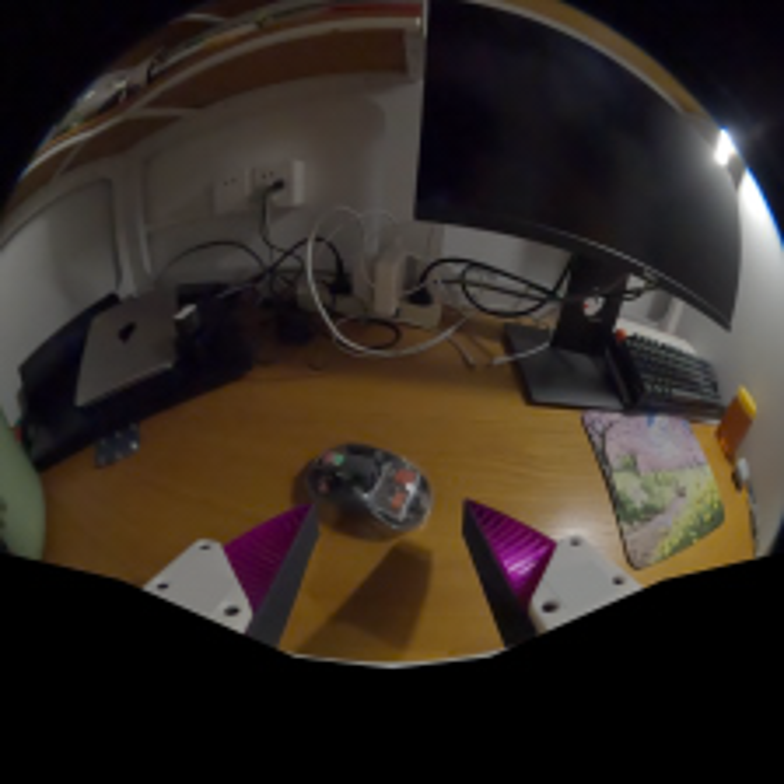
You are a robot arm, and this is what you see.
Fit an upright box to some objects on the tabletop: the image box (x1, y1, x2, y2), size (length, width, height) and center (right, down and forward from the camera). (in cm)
- transparent computer mouse: [308, 444, 434, 532], [9.4, 5.1, 3.3], [-1.6, 7.4, 22.6] cm

